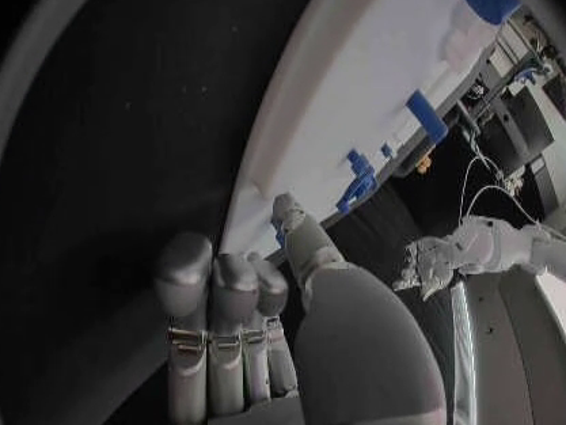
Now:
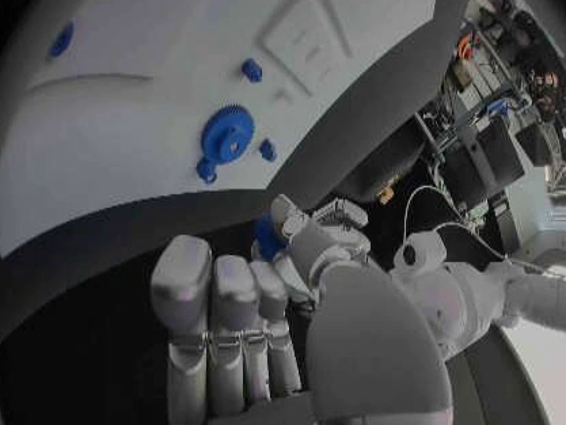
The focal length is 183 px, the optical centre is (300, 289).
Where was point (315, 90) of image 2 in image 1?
[405, 138]
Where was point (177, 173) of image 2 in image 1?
[328, 208]
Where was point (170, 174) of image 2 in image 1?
[325, 210]
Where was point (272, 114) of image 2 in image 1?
[380, 159]
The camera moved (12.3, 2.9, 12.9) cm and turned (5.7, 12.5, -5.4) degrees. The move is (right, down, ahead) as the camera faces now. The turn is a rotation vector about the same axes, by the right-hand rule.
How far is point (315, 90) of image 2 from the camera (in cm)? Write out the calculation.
Match in image 1: (405, 138)
Lens distortion: too large to triangulate
Estimated depth ≈ 17.6 cm
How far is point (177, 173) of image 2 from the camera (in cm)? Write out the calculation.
Match in image 1: (328, 208)
Lens distortion: too large to triangulate
Estimated depth ≈ 15.7 cm
